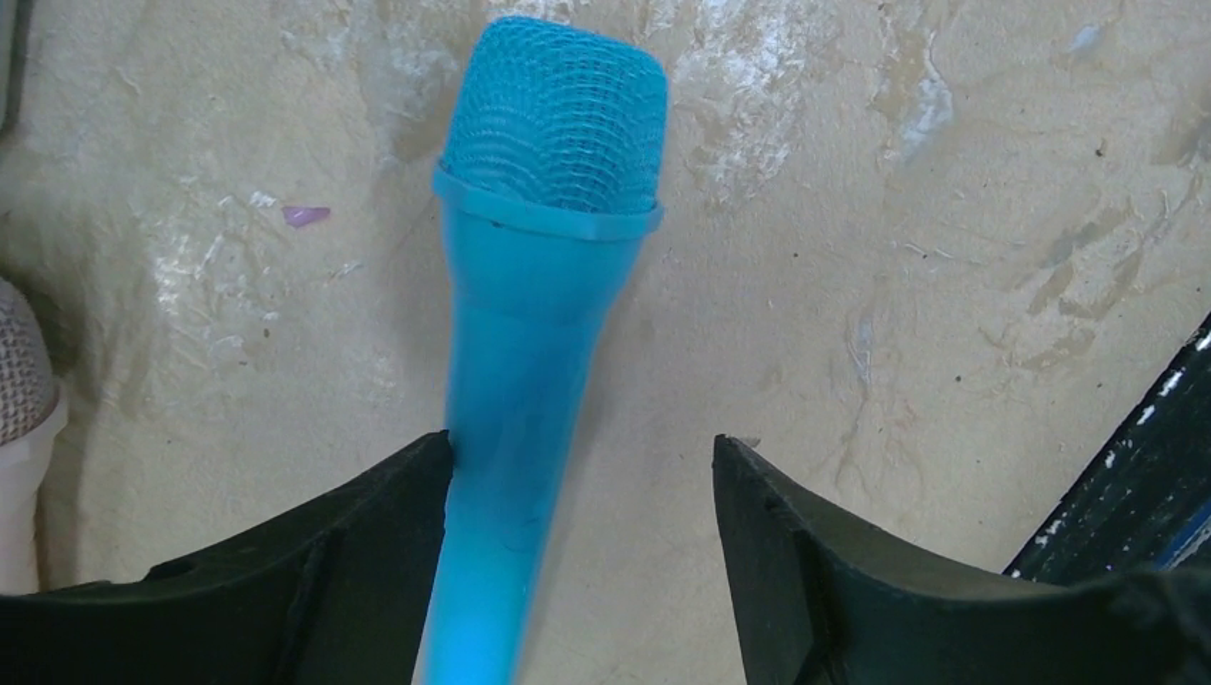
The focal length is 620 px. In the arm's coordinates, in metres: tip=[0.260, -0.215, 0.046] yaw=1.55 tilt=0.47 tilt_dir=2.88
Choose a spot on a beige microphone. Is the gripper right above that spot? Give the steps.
Beige microphone: at (32, 398)
Going straight down, the gripper lands at: (581, 444)
Error right in the picture ~ -0.120 m
Error up in the picture ~ 0.017 m
Picture right, in the arm's axes = (cos(yaw), sin(yaw)) = (cos(1.55), sin(1.55)) = (0.021, 1.000)
Picture up, in the arm's axes = (-sin(yaw), cos(yaw)) = (-1.000, 0.021)
Move = error right * picture right + error up * picture up = -0.120 * (0.021, 1.000) + 0.017 * (-1.000, 0.021) = (-0.020, -0.120) m
New position = tip + move = (0.260, -0.215) + (-0.020, -0.120) = (0.240, -0.335) m
Length of the move = sqrt((-0.020)**2 + (-0.120)**2) = 0.122 m
Lined up (within 0.02 m)? 0.122 >= 0.02, so no
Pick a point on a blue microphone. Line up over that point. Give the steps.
Blue microphone: at (549, 167)
Going straight down, the gripper lands at: (581, 444)
Error right in the picture ~ -0.006 m
Error up in the picture ~ 0.067 m
Picture right, in the arm's axes = (cos(yaw), sin(yaw)) = (cos(1.55), sin(1.55)) = (0.021, 1.000)
Picture up, in the arm's axes = (-sin(yaw), cos(yaw)) = (-1.000, 0.021)
Move = error right * picture right + error up * picture up = -0.006 * (0.021, 1.000) + 0.067 * (-1.000, 0.021) = (-0.067, -0.005) m
New position = tip + move = (0.260, -0.215) + (-0.067, -0.005) = (0.193, -0.220) m
Length of the move = sqrt((-0.067)**2 + (-0.005)**2) = 0.067 m
Lined up before moving (within 0.02 m)? 0.067 >= 0.02, so no
